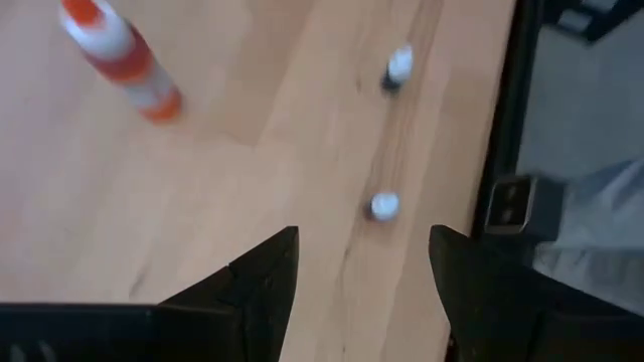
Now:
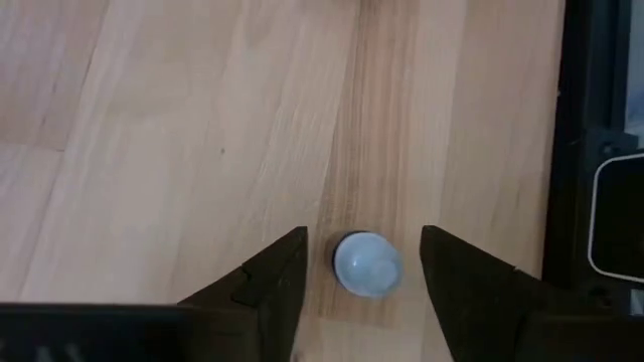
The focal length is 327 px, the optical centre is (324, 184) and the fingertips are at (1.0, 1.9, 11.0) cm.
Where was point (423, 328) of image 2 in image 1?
[407, 240]
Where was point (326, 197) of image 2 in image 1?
[369, 176]
